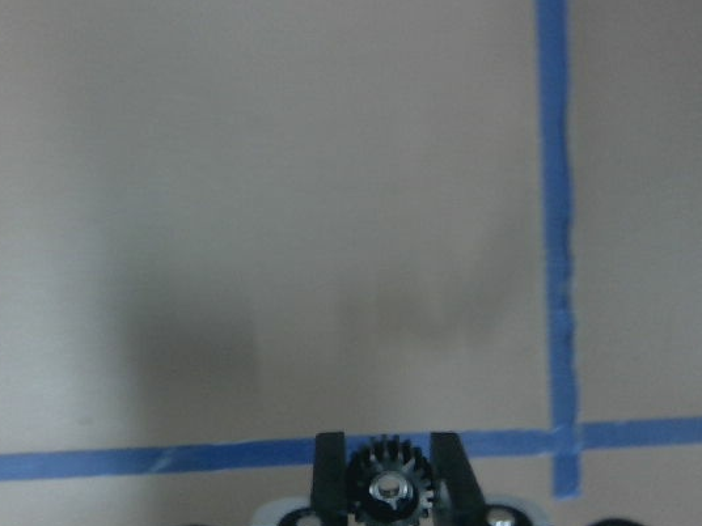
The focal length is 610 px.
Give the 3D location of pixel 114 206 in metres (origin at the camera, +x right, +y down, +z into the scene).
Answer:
(-0.084, -0.020, 0.214)

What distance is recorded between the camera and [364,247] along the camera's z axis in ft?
0.712

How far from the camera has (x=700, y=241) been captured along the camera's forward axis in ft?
0.713

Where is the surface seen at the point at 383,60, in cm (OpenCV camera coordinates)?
(1.1, -6.9, 20.6)

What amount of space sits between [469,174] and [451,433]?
3.71 inches

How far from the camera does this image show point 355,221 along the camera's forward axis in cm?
21.5

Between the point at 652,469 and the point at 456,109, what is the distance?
6.04 inches

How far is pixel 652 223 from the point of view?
21.6 cm

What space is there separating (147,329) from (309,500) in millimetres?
121

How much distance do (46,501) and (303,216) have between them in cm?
14.9

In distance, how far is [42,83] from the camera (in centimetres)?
20.7

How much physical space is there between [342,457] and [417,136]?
11.4cm

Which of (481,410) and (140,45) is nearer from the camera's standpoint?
(140,45)

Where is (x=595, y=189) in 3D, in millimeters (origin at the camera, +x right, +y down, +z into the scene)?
(85, -26, 214)

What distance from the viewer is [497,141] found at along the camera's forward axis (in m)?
0.211

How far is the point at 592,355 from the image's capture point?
0.224m

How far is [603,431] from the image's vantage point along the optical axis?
0.228 metres

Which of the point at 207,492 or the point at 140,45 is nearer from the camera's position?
the point at 140,45

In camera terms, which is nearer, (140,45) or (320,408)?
(140,45)

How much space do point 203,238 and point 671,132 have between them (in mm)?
167

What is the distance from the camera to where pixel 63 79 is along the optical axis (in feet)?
0.678
